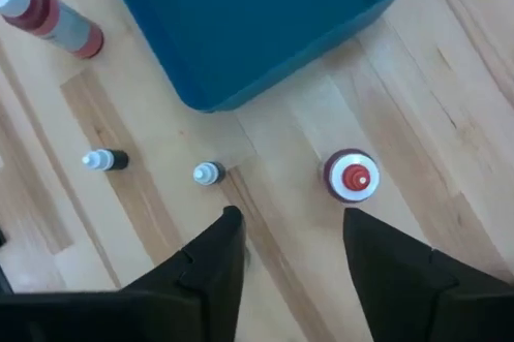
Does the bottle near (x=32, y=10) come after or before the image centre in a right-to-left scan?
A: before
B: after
B
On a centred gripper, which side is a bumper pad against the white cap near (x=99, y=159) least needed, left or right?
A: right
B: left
A
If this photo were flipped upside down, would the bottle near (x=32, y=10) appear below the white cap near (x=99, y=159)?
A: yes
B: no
A
